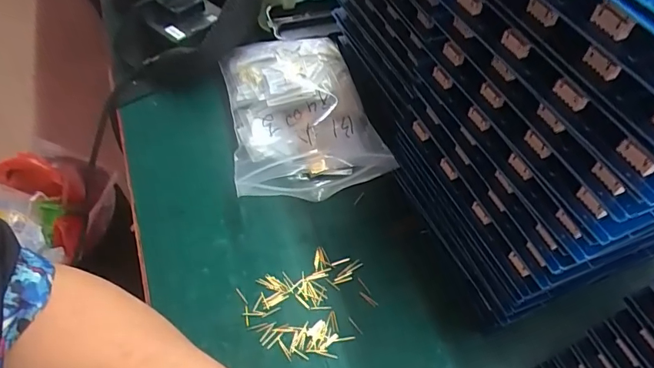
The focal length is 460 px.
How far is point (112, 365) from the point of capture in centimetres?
27.9

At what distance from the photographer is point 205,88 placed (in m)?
0.51

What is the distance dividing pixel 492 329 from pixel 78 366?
28.5 cm

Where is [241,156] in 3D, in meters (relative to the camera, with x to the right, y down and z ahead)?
(-0.079, -0.025, 0.429)

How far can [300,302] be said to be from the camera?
364mm

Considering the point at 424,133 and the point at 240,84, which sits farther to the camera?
the point at 240,84

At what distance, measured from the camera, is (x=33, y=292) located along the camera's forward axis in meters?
0.31

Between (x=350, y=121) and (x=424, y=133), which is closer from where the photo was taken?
(x=424, y=133)

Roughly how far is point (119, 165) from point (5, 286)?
2.194 feet

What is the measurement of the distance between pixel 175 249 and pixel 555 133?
1.018ft

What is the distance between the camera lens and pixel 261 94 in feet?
1.50

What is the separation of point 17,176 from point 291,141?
33.12 inches

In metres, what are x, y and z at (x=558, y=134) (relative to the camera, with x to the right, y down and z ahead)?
(0.116, -0.025, 0.231)

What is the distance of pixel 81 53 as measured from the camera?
113.1 centimetres

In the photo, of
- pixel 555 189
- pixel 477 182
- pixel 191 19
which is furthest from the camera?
pixel 191 19

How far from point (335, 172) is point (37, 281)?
9.65 inches

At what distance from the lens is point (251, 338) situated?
1.138ft

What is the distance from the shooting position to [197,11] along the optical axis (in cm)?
55.9

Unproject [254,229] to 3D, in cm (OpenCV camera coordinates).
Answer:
(-6.3, 3.9, 40.5)

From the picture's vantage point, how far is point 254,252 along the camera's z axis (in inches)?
15.44

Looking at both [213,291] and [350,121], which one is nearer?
[213,291]

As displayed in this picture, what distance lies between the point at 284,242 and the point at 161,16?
0.33 meters

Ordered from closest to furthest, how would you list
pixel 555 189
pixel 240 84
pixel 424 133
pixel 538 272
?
pixel 555 189 < pixel 538 272 < pixel 424 133 < pixel 240 84
